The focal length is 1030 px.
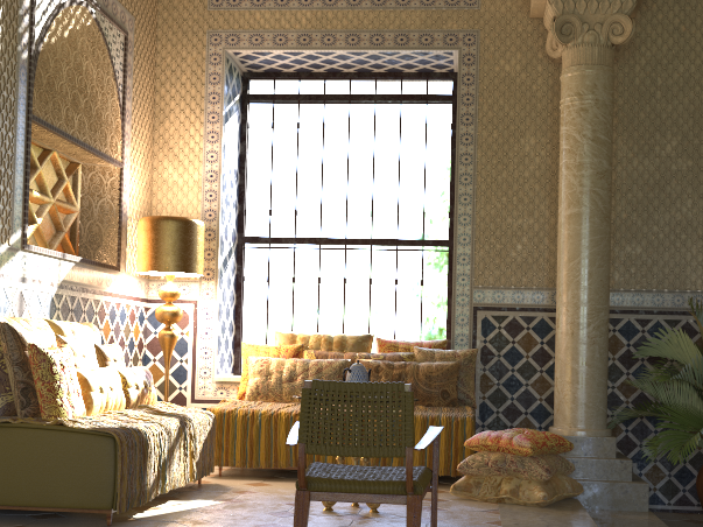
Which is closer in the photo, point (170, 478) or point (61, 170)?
point (170, 478)

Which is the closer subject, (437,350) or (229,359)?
(437,350)

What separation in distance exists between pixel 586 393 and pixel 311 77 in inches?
216

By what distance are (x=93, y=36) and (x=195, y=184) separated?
2424mm

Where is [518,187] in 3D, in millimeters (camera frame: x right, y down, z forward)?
(1956, -890, 12123)

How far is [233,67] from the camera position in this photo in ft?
43.0

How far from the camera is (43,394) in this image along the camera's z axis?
790 cm

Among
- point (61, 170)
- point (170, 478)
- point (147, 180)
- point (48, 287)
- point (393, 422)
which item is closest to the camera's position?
point (393, 422)

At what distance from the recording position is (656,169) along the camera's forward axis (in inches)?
470

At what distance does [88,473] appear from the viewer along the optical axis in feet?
25.2

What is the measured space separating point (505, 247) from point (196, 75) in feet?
14.0

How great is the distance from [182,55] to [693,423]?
733cm

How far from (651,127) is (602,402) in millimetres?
3334

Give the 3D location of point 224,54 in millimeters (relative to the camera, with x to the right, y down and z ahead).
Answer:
(-1529, -2517, 12678)

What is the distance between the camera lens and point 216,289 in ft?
40.8

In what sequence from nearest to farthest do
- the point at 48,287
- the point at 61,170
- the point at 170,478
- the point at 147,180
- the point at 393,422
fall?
the point at 393,422
the point at 170,478
the point at 48,287
the point at 61,170
the point at 147,180

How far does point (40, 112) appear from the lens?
371 inches

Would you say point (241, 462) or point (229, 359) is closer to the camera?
point (241, 462)

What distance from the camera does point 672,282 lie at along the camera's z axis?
11.8 m

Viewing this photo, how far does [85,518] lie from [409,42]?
6.93 m

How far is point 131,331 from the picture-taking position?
39.2ft

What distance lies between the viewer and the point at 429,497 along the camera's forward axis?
32.0 ft

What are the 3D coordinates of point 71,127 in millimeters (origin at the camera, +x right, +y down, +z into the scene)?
(-2698, -1304, 10136)
